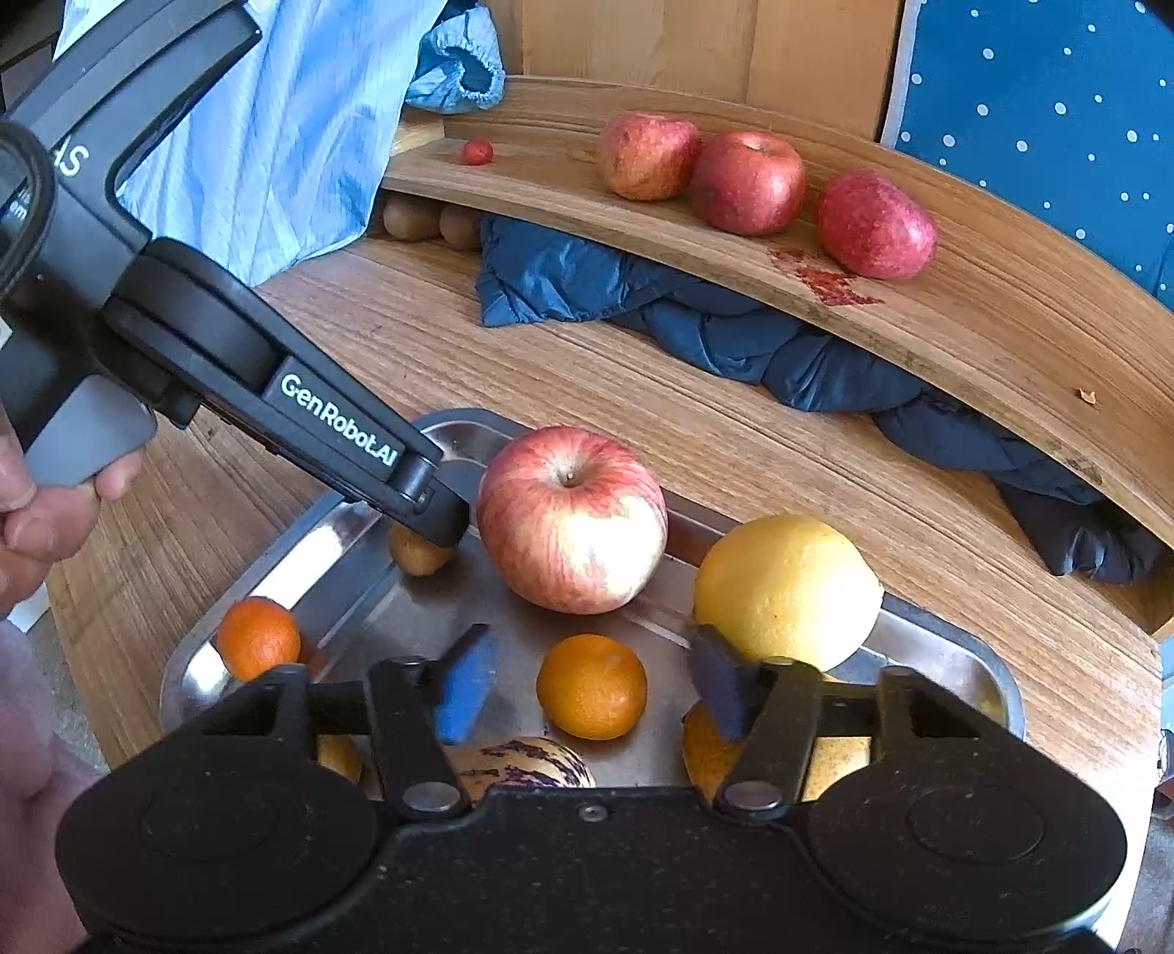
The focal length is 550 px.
How far is the blue cloth at [266, 177] located from the tray at [328, 568] in cm? Just the number.
Answer: 34.3
Find the true width of the red apple at [572, 518]. (in cm) Just the number.
Answer: 6.4
For the tray and the blue cloth at [266, 177], whose distance to the camera is larger?
Answer: blue cloth
From where this photo was taken, how far away is the red apple at [572, 518] in cm? Just the number.
Answer: 16.7
